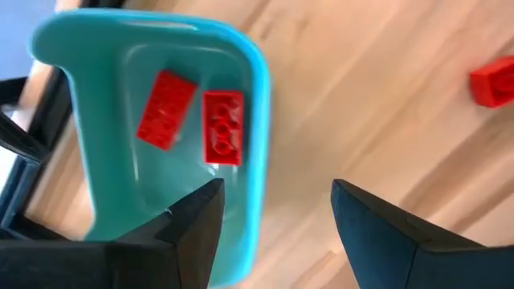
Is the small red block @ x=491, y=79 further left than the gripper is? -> No
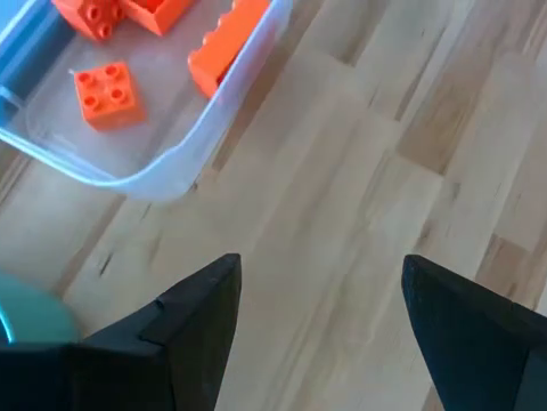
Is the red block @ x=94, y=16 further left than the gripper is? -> Yes
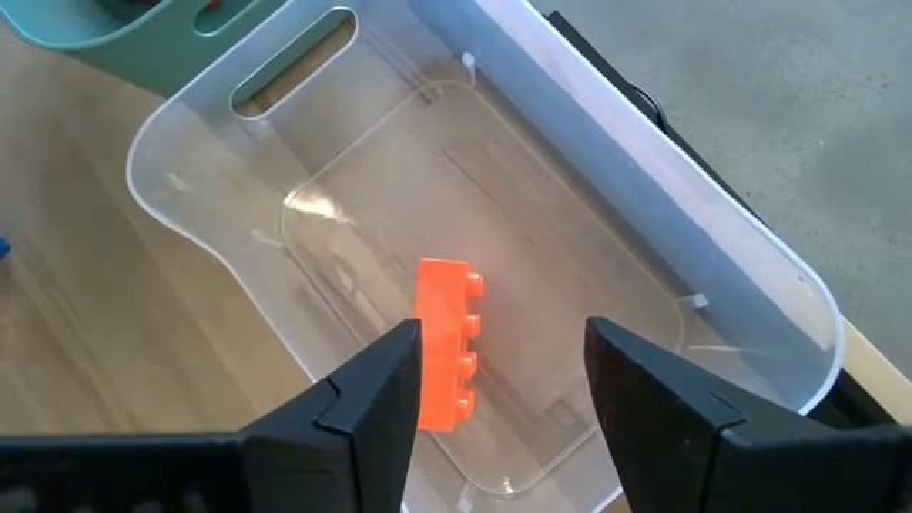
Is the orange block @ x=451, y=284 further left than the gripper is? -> Yes
